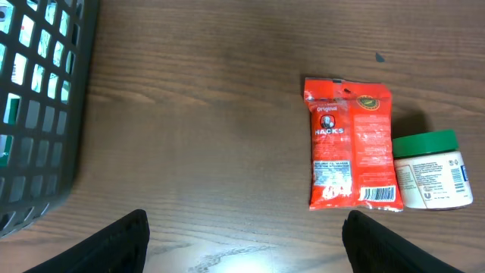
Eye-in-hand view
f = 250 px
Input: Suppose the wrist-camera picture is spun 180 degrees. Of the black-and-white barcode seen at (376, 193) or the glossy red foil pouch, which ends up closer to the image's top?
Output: The black-and-white barcode.
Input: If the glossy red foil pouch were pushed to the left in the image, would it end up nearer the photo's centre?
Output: Yes.
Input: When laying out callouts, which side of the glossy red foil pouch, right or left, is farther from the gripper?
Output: Right.
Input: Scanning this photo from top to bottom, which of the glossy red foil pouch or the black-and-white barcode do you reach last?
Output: The black-and-white barcode.
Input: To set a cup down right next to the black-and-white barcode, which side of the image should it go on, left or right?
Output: Right.
